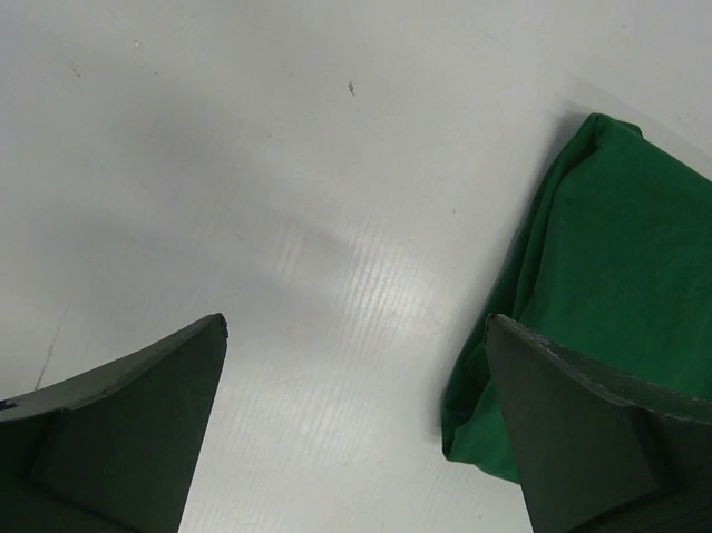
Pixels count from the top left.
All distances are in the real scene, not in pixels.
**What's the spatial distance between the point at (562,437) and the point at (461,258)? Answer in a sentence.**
The point at (562,437) and the point at (461,258) are 0.174 metres apart.

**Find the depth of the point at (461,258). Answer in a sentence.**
The distance between the lens and the point at (461,258) is 0.260 metres.

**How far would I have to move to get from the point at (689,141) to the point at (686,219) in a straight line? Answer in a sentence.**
The Euclidean distance from the point at (689,141) to the point at (686,219) measures 0.061 metres.

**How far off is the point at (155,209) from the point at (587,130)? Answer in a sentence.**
As the crow flies, the point at (587,130) to the point at (155,209) is 0.250 metres.

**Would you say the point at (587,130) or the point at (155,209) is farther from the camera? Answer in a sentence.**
Of the point at (587,130) and the point at (155,209), the more distant from the viewpoint is the point at (587,130).

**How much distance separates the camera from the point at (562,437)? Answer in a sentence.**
Looking through the camera, the point at (562,437) is about 0.091 metres away.

